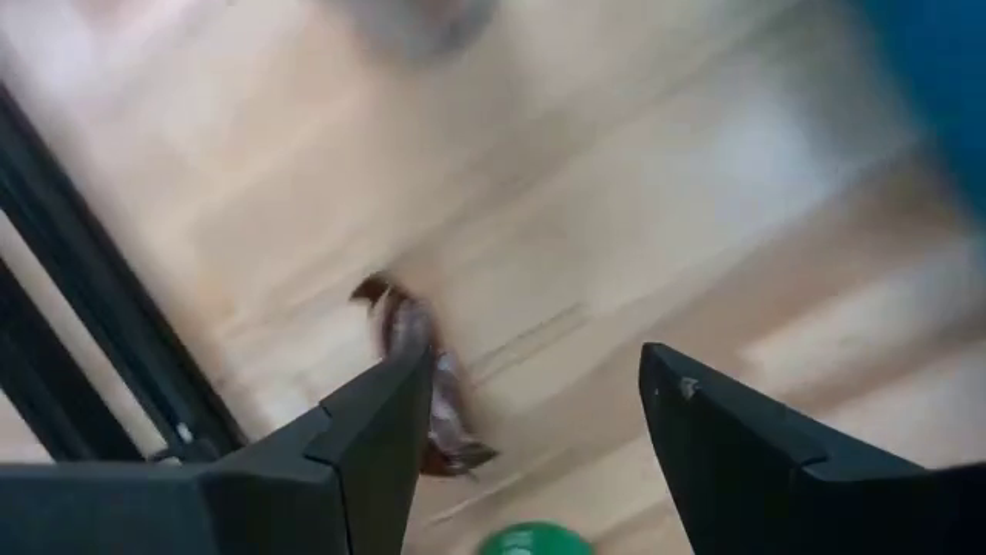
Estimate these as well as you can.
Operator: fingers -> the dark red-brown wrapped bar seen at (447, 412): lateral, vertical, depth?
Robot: left: 1.2 inches, down: 2.6 inches and forward: 3.1 inches
